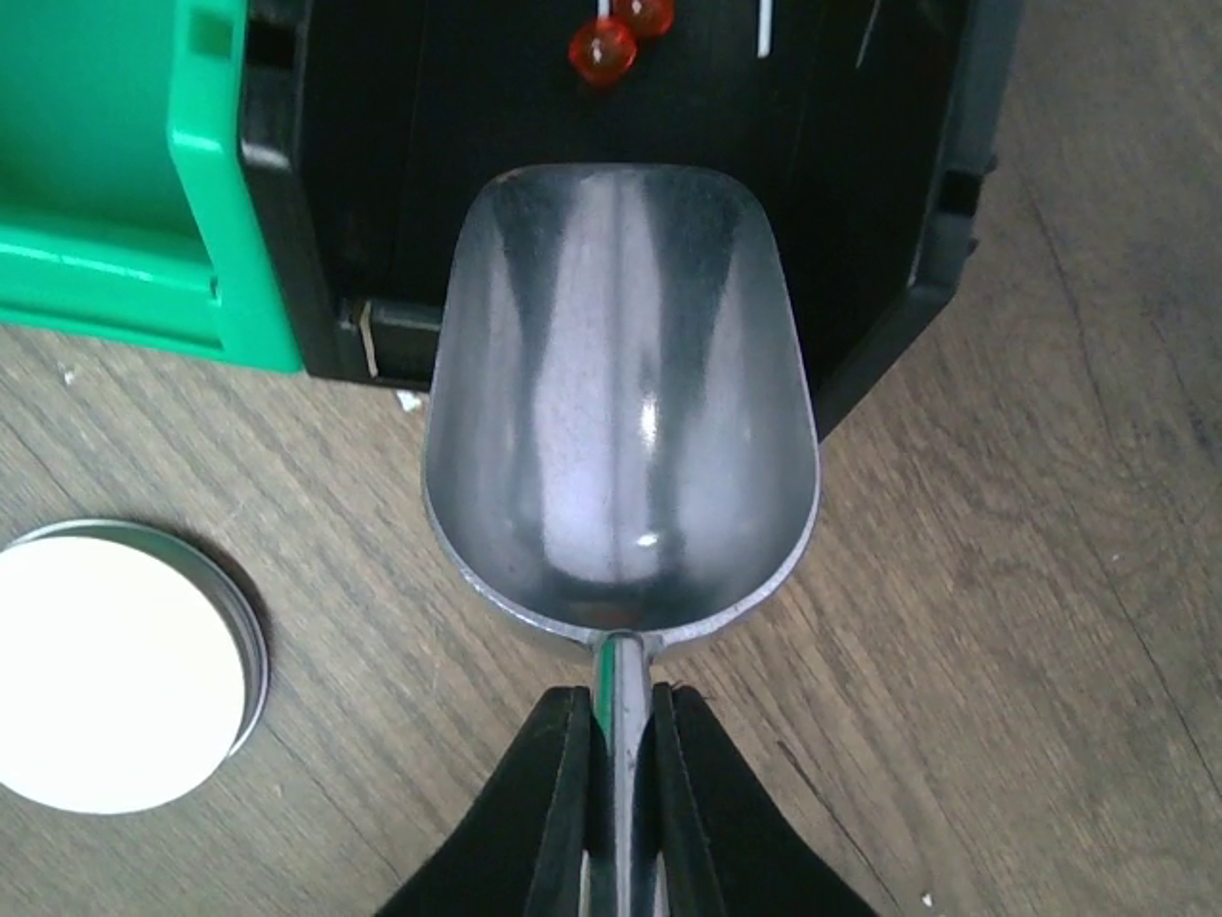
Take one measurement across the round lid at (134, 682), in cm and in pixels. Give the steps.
True size ≈ 8.4 cm
Edges: (134, 522), (134, 812)
Size in the image = 812 - 522 = 290 px
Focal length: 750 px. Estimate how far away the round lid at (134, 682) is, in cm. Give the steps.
Depth = focal length · true size / size in the image = 750 · 8.4 / 290 = 21.7 cm
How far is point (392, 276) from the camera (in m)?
0.19
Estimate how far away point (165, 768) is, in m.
0.21
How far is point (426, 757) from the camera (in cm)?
22.5
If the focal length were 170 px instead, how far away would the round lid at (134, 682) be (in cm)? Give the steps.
Depth = focal length · true size / size in the image = 170 · 8.4 / 290 = 4.9 cm
